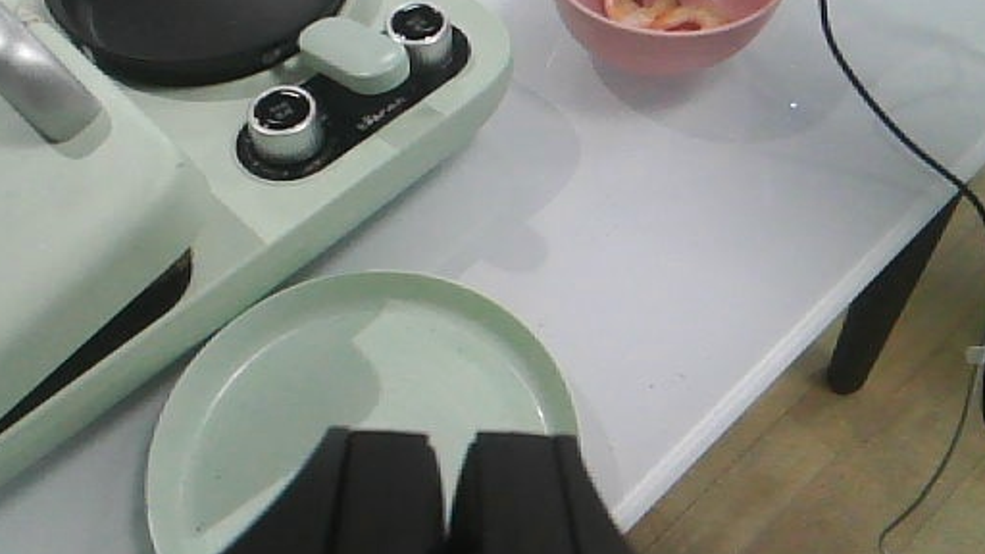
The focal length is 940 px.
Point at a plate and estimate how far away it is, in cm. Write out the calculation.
Pixel: (378, 349)
Opposite edges: (149, 459), (542, 344)
Apparent span = √((542 − 149)² + (459 − 344)²) = 409 px
Physical span ≈ 17.7 cm
Distance from the camera = focal length × physical span ÷ apparent span = 940 × 17.7 ÷ 409 = 40.7 cm
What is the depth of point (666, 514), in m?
1.218
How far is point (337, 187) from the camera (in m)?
0.431
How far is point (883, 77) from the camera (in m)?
0.536
